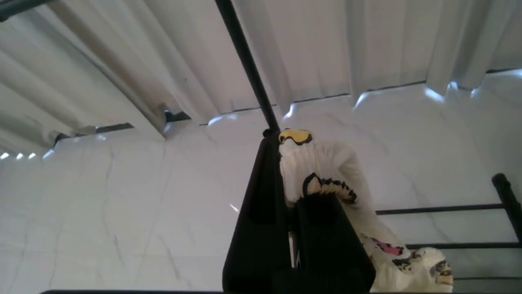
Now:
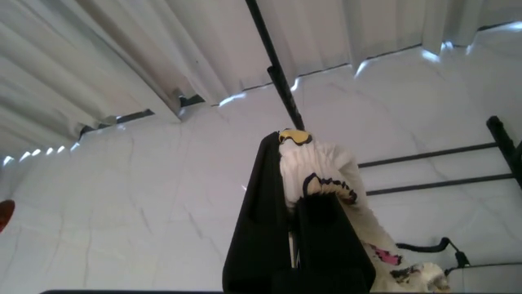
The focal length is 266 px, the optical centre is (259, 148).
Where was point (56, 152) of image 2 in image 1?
[27, 158]
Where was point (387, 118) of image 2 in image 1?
[387, 161]
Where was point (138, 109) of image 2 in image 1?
[119, 121]
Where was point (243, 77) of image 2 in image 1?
[234, 98]
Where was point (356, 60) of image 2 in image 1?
[357, 91]
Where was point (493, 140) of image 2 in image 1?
[499, 201]
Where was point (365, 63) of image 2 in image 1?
[365, 95]
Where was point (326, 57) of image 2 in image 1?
[325, 85]
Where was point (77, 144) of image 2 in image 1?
[50, 150]
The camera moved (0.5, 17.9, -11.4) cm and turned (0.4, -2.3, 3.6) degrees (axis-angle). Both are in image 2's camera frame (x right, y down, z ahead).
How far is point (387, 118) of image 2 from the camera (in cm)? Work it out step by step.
In image 1: (387, 161)
Lens distortion: small
Without the rotation = (387, 161) rotated by (-0.4, 2.3, -3.6) degrees = (401, 155)
Shift in y = 155 - 118 = 37 px
Pixels from centre = 155 - 148 = 7 px
Depth = (focal length * move down - pixels from centre * move ahead) / shift = (266 * 17.9 - 7 * (-11.4)) / 37 = (4761.4 - (-79.8)) / 37 = 4841.2 / 37 = 130.8 cm
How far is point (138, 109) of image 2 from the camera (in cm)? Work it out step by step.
In image 1: (119, 121)
Lens distortion: small
Without the rotation = (119, 121) rotated by (-0.4, 2.3, -3.6) degrees = (131, 132)
Shift in y = 132 - 109 = 23 px
Pixels from centre = 132 - 148 = -16 px
Depth = (focal length * move down - pixels from centre * move ahead) / shift = (266 * 17.9 - (-16) * (-11.4)) / 23 = (4761.4 - 182.4) / 23 = 4579 / 23 = 199.1 cm
